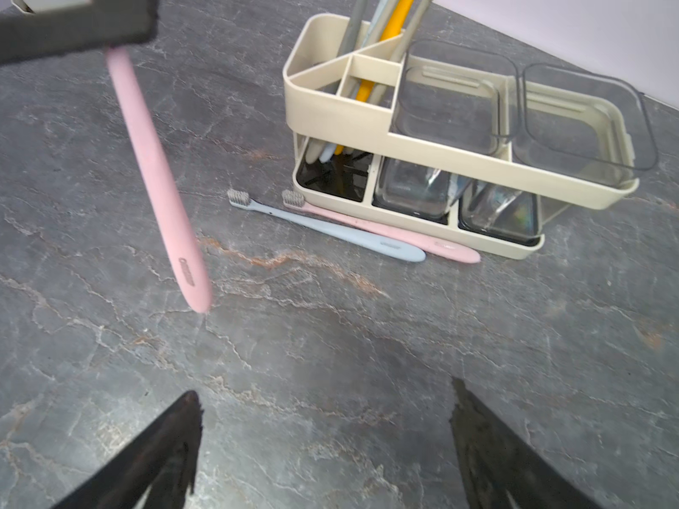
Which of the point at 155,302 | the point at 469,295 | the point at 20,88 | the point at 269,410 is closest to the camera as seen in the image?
the point at 269,410

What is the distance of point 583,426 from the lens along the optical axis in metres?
0.223

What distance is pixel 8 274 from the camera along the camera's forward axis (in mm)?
221

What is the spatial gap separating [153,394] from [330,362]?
0.426 ft

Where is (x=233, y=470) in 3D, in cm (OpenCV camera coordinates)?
(-7.1, 13.3, 18.9)

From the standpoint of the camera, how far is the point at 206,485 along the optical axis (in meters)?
0.184

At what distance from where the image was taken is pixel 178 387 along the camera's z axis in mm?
203

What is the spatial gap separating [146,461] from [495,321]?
0.251 meters

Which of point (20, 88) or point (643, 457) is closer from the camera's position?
point (643, 457)

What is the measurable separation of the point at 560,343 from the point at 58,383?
386 mm

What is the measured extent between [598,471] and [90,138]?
51.1cm

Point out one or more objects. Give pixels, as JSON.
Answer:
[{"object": "pink toothbrush", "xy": [158, 177]}]

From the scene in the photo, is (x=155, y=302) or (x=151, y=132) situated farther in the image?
(x=155, y=302)

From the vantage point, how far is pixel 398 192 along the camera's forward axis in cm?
26.2

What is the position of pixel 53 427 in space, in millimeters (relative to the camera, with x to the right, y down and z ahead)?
(-195, 110, 187)

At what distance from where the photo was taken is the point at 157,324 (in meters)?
0.218

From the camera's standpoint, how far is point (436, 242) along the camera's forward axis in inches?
10.29

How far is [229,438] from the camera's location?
195 millimetres
